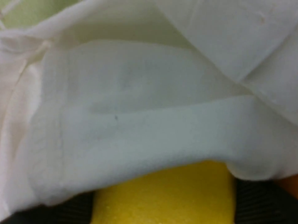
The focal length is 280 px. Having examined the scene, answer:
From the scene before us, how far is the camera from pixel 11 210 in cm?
8.4

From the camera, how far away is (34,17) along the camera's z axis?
14.3cm

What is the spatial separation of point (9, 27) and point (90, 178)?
0.346ft

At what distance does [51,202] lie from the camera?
84mm

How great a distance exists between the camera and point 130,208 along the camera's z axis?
96mm

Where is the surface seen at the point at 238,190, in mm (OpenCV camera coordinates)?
(34, 30, 106)

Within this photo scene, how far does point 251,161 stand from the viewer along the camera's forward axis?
0.094 metres

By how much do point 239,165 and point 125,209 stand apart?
0.137 feet

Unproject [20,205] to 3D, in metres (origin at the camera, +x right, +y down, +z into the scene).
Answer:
(-0.038, 0.027, 0.083)

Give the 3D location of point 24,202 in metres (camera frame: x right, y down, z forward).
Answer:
(-0.037, 0.026, 0.084)

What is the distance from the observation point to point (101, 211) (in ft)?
0.332

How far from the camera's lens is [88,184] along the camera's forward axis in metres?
0.085

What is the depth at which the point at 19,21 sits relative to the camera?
0.146m

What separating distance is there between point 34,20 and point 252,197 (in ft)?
0.424

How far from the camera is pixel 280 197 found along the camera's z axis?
8.6 cm
